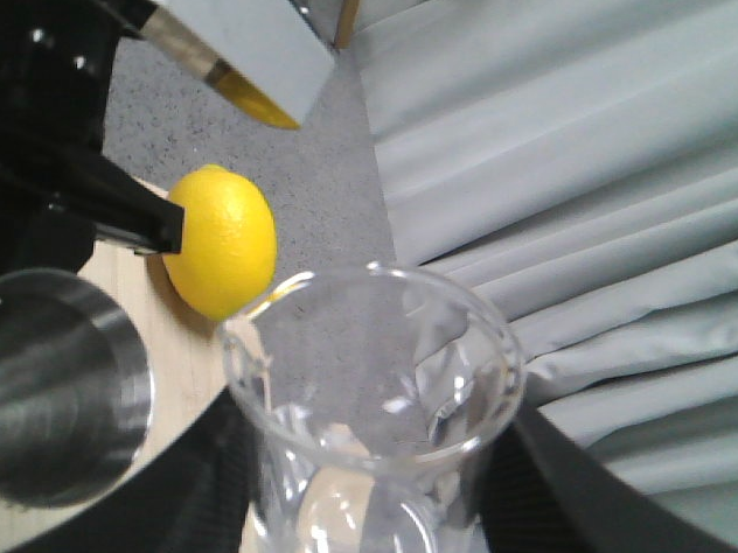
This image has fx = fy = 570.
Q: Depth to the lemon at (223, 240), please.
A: It's about 0.301 m away.
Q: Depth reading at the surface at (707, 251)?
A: 0.546 m or so.
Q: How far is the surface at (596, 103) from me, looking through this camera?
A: It's 0.653 m away.
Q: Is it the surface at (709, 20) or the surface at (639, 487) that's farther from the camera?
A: the surface at (709, 20)
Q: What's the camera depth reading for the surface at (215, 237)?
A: It's roughly 0.300 m from the lens.
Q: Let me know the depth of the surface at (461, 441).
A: Looks like 0.081 m.
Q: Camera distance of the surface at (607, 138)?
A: Estimated at 0.614 m.
